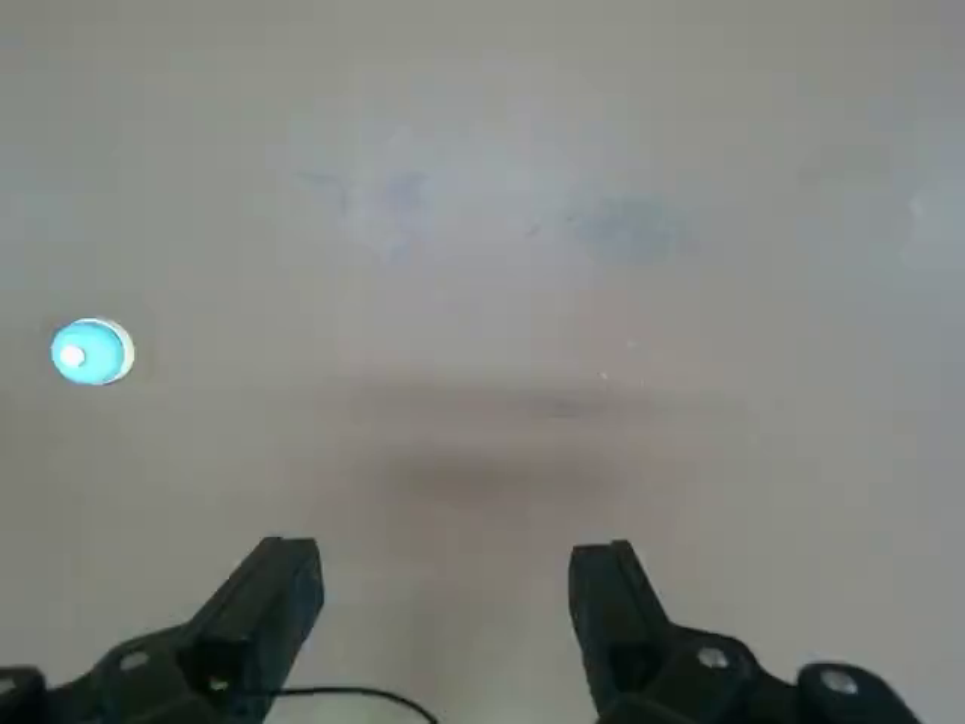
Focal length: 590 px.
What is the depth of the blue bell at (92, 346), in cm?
55.3
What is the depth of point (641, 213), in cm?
55.6
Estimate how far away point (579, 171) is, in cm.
54.8
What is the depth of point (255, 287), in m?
0.554
